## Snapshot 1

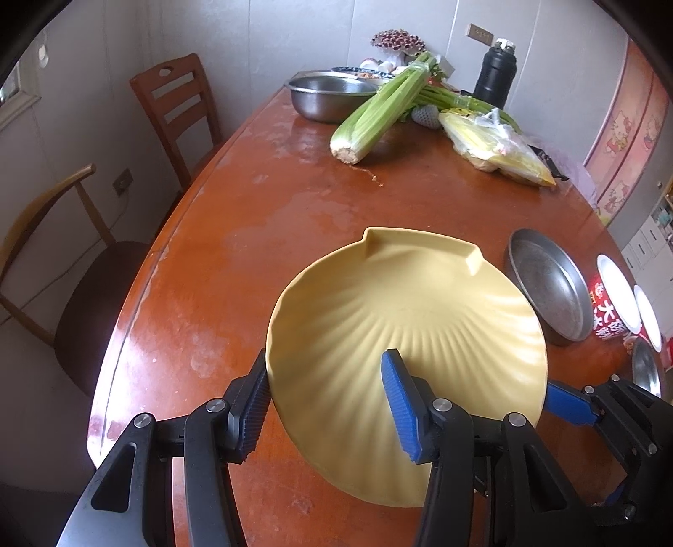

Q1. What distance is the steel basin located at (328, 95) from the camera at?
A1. around 31.1 cm

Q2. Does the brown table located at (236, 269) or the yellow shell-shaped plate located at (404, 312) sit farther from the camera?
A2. the brown table

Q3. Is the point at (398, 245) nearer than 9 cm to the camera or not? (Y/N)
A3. N

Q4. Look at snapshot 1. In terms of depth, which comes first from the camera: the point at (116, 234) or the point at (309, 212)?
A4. the point at (309, 212)

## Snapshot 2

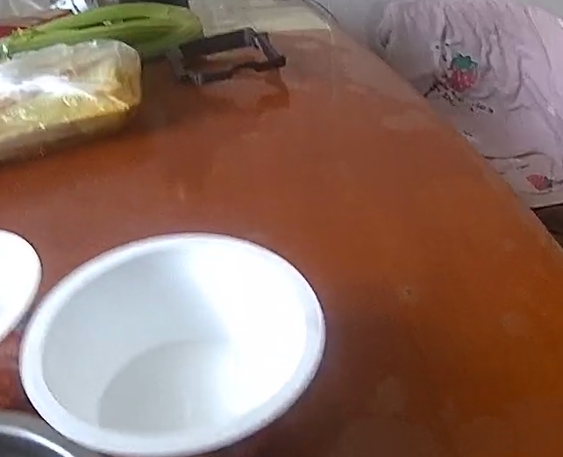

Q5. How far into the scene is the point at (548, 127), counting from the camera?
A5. around 114.2 cm

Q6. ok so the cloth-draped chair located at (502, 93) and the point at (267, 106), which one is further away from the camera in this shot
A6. the cloth-draped chair located at (502, 93)

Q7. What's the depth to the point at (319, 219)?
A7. around 33.6 cm

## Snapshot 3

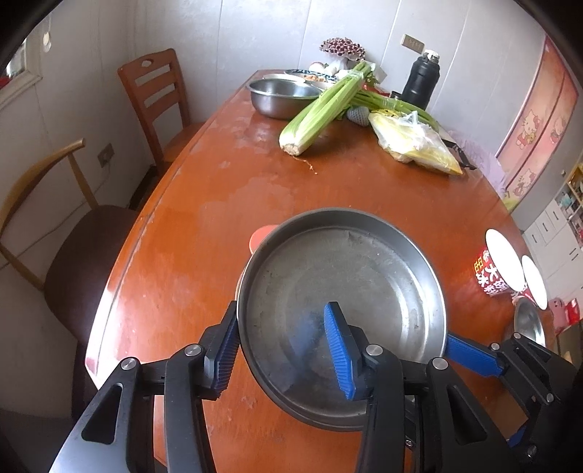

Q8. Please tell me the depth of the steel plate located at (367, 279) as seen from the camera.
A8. around 14.6 cm

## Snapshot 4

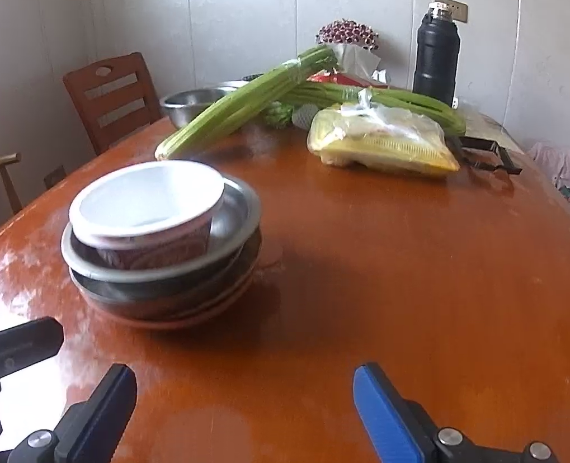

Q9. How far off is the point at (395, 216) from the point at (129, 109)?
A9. around 117.7 cm

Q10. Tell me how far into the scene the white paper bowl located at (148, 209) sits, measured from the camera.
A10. around 26.8 cm

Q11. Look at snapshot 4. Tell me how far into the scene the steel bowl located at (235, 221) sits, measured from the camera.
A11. around 23.8 cm

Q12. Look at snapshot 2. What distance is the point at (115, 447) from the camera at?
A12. around 14.2 cm

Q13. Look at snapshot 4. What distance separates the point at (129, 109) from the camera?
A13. around 118.4 cm

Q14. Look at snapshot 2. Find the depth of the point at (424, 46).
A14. around 116.3 cm

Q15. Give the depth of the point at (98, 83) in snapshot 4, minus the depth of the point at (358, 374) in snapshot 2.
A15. 77.7 cm

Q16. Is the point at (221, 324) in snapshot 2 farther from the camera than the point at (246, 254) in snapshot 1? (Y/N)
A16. Y

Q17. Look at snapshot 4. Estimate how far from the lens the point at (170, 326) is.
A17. around 20.2 cm

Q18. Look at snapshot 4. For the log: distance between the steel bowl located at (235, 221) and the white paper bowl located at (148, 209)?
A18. around 8.4 cm

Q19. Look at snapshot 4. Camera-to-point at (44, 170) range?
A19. around 107.0 cm

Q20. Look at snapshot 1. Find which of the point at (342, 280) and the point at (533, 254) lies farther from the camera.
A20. the point at (533, 254)

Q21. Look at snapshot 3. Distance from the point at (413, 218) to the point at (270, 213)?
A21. around 21.0 cm

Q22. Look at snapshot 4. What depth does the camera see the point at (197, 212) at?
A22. around 20.0 cm

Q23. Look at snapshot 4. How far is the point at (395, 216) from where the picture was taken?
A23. around 37.5 cm

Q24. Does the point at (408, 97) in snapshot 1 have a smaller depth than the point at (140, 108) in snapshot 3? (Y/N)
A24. Y

